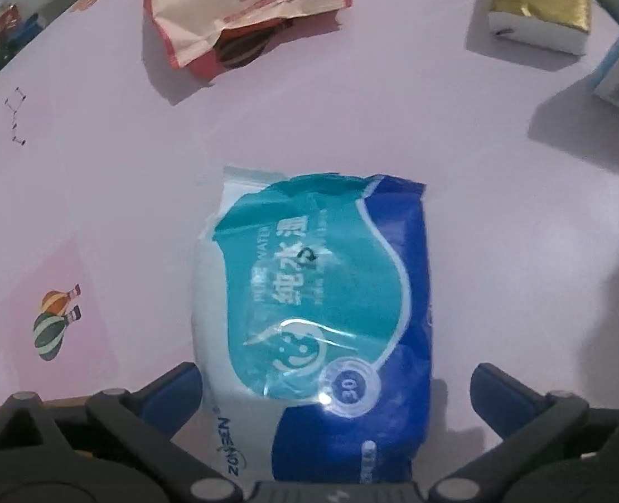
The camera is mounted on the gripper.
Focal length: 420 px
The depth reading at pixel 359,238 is 5 in.
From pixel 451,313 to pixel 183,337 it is 5 in.
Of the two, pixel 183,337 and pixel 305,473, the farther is pixel 183,337.
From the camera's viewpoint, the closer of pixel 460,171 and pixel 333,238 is pixel 333,238.
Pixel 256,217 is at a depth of 5 in.
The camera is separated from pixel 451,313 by 7 in.
